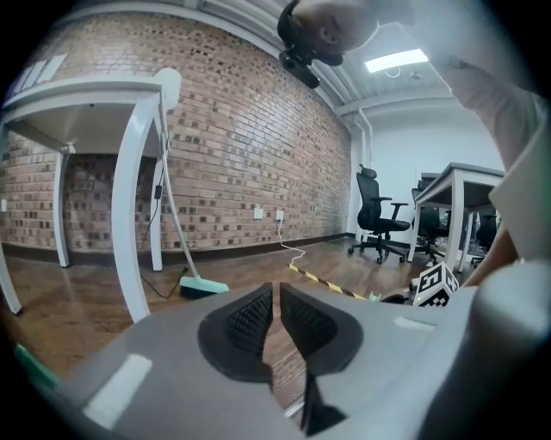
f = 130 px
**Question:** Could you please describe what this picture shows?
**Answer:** A wide-angle view past a gripper's dark fingers shows a room with a brick wall, a wooden floor, white-legged tables, a broom and a person leaning in from above.

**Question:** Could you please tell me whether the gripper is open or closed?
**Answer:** Slightly open, nearly closed.

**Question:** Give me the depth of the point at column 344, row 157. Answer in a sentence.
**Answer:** The point at column 344, row 157 has a depth from the camera of 2.23 meters.

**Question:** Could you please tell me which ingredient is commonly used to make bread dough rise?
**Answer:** Yeast.

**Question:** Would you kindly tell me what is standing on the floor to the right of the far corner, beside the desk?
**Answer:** It is a black office chair on wheels.

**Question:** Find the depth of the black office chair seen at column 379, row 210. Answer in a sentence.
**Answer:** In camera coordinates, the black office chair seen at column 379, row 210 has a depth of 1.42 meters.

